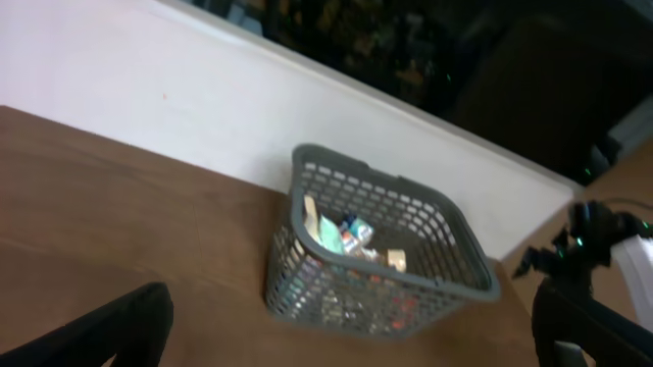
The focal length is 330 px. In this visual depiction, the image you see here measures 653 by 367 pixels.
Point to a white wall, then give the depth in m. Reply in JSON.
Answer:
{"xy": [153, 92], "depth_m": 0.774}

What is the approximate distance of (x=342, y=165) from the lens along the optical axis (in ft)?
2.413

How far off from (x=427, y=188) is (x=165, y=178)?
64.6 centimetres

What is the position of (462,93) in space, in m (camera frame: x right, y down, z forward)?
(0.356, -0.242, 0.876)

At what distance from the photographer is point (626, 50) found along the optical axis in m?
0.828

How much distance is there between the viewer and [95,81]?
746mm

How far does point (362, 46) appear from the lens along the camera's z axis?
78.5 cm

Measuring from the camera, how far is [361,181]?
76.3 cm

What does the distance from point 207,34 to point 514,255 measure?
1.224 metres

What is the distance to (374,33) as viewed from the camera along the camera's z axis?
769 millimetres

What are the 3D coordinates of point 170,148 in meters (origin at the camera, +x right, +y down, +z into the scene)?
(-0.417, -0.096, 0.873)

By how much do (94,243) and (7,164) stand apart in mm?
256

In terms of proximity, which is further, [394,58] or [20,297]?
[394,58]

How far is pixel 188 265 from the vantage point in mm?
682

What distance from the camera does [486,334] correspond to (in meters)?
0.929

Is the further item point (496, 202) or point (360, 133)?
point (496, 202)

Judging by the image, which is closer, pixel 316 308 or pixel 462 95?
pixel 316 308

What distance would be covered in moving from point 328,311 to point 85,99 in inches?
29.04
